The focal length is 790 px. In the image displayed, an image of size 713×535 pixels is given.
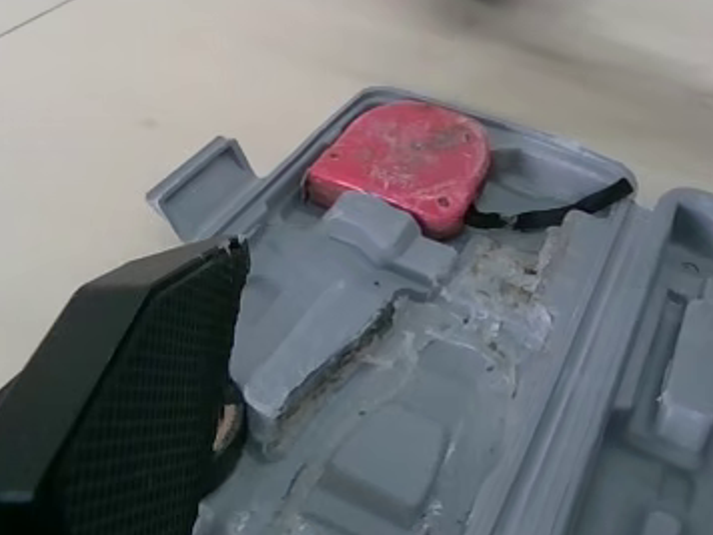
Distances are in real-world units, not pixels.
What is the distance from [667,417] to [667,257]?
70mm

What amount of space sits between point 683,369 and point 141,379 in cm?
19.4

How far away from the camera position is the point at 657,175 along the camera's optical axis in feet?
1.065

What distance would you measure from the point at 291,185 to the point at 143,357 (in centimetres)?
22.0

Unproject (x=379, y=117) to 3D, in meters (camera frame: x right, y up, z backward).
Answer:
(0.009, 0.059, -0.309)

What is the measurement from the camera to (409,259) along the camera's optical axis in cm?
26.7

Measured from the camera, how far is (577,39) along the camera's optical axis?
16.04 inches

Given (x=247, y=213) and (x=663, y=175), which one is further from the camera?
(x=663, y=175)

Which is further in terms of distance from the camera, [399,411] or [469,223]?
[469,223]

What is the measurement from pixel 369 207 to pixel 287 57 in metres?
0.141

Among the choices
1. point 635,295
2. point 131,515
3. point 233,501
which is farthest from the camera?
point 635,295

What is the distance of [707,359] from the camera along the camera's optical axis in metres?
0.231

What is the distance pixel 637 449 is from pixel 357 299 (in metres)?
0.093

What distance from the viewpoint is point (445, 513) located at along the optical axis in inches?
8.22

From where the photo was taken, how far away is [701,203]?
277 millimetres

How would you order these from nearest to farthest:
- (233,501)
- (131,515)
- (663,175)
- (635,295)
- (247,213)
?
(131,515) → (233,501) → (635,295) → (247,213) → (663,175)

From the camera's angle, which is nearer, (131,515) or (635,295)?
(131,515)

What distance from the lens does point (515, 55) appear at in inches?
15.44

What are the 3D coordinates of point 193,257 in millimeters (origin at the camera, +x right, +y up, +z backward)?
(-18, 1, -89)

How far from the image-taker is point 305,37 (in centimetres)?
39.8

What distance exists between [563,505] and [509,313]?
0.244 ft

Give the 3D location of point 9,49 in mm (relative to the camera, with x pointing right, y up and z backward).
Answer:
(-164, 104, -385)

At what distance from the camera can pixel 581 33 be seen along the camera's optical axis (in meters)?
0.411
